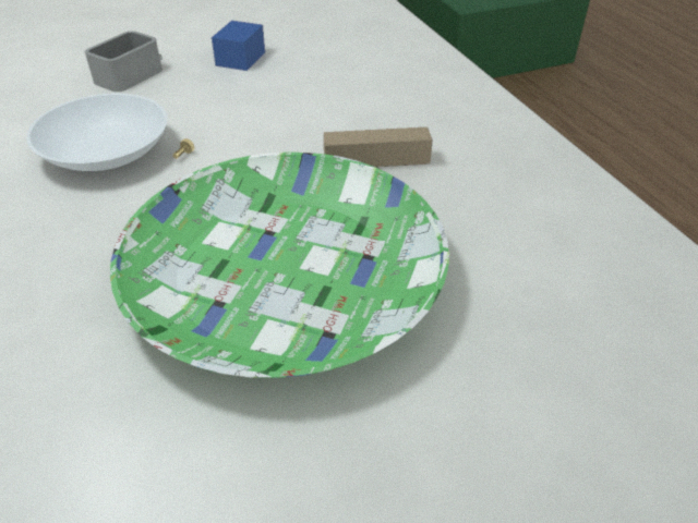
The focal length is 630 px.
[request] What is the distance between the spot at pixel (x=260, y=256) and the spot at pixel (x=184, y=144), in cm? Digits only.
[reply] 18.1
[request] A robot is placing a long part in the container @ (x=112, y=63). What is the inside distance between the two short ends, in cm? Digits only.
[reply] 6.5
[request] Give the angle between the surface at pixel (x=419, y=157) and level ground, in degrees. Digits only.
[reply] 90
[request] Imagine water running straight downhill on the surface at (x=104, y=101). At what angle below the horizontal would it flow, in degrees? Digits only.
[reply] 57
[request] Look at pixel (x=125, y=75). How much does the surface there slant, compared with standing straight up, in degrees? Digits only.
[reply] 0
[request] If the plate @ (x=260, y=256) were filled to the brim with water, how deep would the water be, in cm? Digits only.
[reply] 2.6
